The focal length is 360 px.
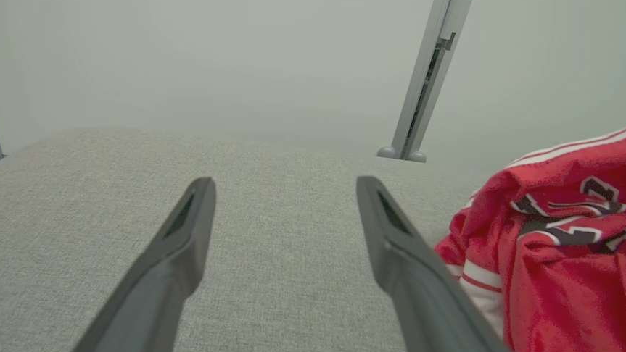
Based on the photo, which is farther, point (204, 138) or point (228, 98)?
point (228, 98)

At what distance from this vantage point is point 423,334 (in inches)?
2.59

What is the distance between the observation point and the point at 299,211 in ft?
1.081

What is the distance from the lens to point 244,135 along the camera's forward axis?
0.810m

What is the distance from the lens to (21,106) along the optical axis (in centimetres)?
78.3

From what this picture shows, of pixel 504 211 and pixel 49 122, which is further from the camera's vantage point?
pixel 49 122

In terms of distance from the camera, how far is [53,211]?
11.32 inches

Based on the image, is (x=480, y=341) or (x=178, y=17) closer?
(x=480, y=341)

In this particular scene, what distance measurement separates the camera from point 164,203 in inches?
12.28

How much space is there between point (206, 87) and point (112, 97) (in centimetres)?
22.3

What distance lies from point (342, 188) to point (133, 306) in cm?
31.9

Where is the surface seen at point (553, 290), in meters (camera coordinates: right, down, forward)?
(0.132, 0.063, 0.200)

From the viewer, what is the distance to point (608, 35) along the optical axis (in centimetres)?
70.9

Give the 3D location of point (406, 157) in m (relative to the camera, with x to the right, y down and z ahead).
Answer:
(0.221, -0.044, 0.849)

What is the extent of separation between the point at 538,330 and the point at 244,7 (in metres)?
0.692

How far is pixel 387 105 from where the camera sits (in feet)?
2.574

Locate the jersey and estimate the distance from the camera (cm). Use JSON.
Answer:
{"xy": [591, 261], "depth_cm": 19.8}

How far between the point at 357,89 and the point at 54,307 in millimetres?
668
